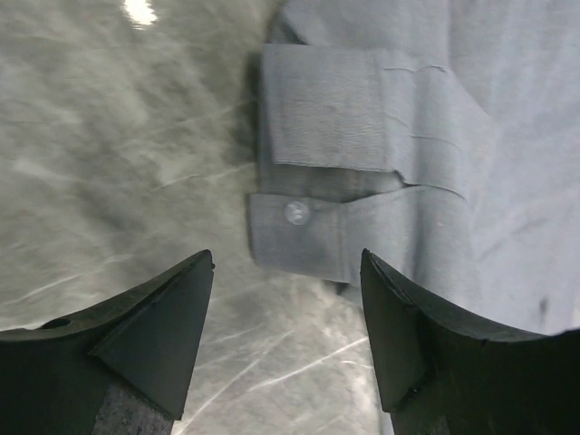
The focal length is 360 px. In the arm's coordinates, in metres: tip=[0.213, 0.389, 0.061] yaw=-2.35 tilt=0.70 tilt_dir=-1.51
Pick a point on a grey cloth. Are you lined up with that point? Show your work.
Grey cloth: pixel (420, 126)
Where the gripper would land if lowered vertically: (244, 221)
Gap right in the picture ≈ 0.090 m
Gap up in the picture ≈ 0.047 m
Picture right, in the arm's axes = (cos(yaw), sin(yaw)) = (cos(-2.35), sin(-2.35)) = (-0.703, -0.711)
Picture up, in the arm's axes = (-sin(yaw), cos(yaw)) = (0.711, -0.703)
Move = gap right × picture right + gap up × picture up = 0.090 × (-0.703, -0.711) + 0.047 × (0.711, -0.703) = (-0.030, -0.097) m
Goal = tip + move = (0.213, 0.389) + (-0.030, -0.097) = (0.183, 0.292) m
Distance to move = √((-0.030)² + (-0.097)²) = 0.102 m
Lined up (within 0.02 m)? 0.102 ≥ 0.02, so no
